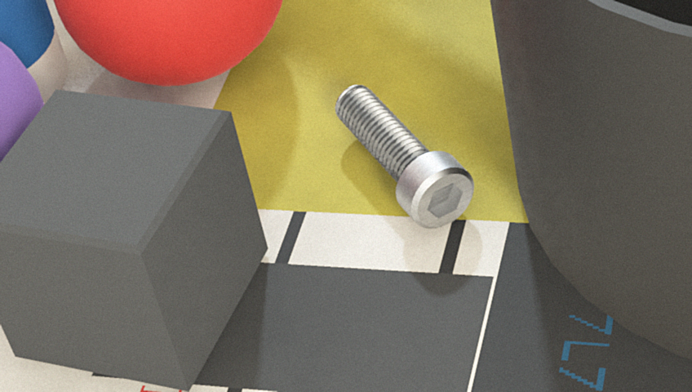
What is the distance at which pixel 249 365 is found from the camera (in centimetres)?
37.4

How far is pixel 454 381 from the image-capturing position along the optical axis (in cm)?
36.0

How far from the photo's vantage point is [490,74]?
1.447ft

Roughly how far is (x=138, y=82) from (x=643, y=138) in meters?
0.183

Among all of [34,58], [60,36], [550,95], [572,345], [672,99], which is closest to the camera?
[672,99]

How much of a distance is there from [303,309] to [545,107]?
8.5 centimetres

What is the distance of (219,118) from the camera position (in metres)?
0.367

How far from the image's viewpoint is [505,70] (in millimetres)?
363

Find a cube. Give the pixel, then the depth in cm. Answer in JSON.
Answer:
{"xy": [125, 236], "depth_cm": 34.1}

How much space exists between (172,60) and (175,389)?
0.103 m

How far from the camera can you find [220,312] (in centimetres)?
37.9

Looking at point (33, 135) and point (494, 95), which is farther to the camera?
point (494, 95)

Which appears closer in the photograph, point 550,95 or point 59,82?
point 550,95

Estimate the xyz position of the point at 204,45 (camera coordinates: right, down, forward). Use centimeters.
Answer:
(-3.9, -4.2, 42.9)

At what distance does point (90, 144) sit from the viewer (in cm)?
36.7

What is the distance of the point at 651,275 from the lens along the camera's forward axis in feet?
1.123

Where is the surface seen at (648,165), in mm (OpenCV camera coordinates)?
(63, -6, 319)

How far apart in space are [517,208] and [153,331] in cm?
10.3
